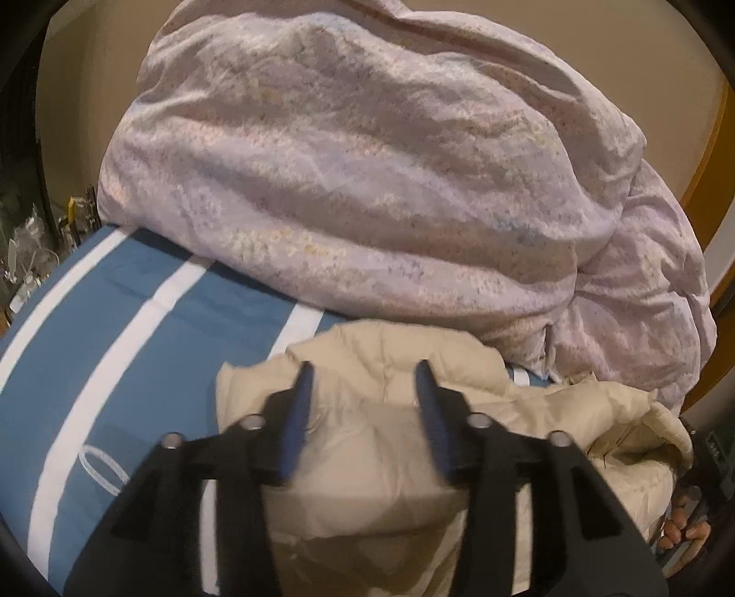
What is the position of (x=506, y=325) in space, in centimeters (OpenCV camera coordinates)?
(14.4, 2.7, 26.5)

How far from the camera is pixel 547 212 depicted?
0.21 metres

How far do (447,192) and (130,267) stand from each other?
318 millimetres

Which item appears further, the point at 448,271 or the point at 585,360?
the point at 585,360

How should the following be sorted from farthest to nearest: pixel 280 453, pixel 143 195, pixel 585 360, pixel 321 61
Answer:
1. pixel 585 360
2. pixel 143 195
3. pixel 321 61
4. pixel 280 453

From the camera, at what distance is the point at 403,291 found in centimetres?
24.9

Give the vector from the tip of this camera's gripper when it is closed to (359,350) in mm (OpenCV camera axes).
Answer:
(-5, 2, 74)

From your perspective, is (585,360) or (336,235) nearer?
(336,235)

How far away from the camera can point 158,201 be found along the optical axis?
0.21m

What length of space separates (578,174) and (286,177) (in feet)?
0.93

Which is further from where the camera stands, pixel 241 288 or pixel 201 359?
pixel 241 288

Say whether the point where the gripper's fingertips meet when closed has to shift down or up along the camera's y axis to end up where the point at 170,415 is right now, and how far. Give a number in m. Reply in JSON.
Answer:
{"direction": "down", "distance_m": 0.049}

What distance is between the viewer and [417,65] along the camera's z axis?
169mm

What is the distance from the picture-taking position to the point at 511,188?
0.21 metres

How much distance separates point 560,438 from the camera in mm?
62

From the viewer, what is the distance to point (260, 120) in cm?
20.3

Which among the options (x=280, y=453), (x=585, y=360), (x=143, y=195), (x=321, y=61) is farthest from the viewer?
(x=585, y=360)

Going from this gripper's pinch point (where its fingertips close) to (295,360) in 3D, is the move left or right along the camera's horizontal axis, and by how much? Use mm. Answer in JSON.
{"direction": "left", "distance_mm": 48}

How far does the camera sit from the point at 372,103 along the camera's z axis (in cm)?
19.0

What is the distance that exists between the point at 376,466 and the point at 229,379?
11.5cm

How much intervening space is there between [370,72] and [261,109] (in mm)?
99

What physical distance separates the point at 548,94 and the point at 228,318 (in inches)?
13.94

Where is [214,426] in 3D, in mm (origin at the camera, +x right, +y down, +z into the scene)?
(-107, 90, 166)

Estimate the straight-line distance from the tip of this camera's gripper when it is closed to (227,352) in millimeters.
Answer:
137

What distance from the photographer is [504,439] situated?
0.218 feet

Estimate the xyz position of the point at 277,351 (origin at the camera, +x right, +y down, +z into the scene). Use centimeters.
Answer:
(-7.4, 4.3, 22.6)

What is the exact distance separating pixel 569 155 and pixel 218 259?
1.176 feet
